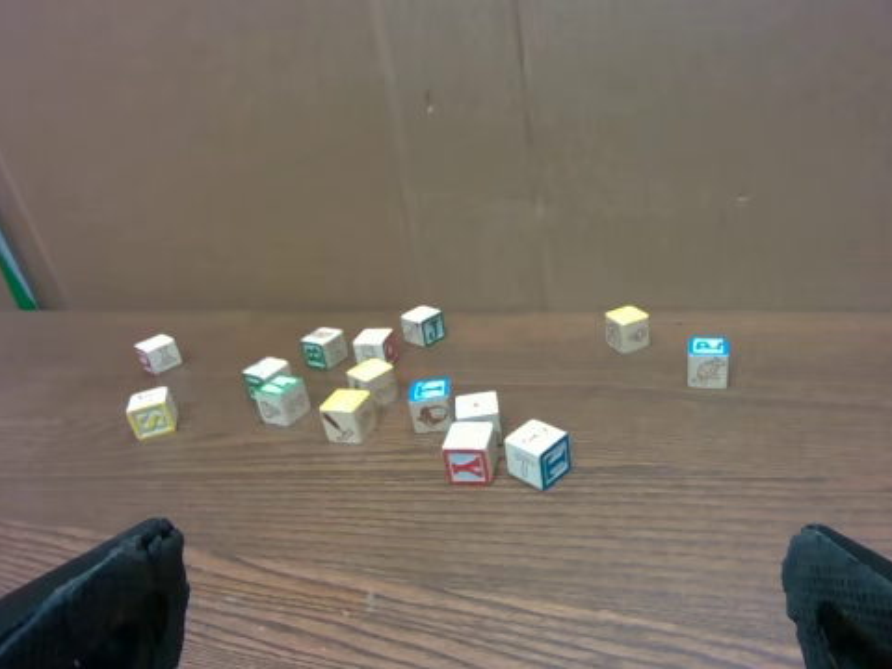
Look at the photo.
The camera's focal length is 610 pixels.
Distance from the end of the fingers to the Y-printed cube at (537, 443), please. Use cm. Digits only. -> 29.3
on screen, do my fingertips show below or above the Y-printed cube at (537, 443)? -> below
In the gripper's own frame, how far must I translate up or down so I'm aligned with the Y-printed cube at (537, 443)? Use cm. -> down 15.3
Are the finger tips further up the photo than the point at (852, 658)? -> yes
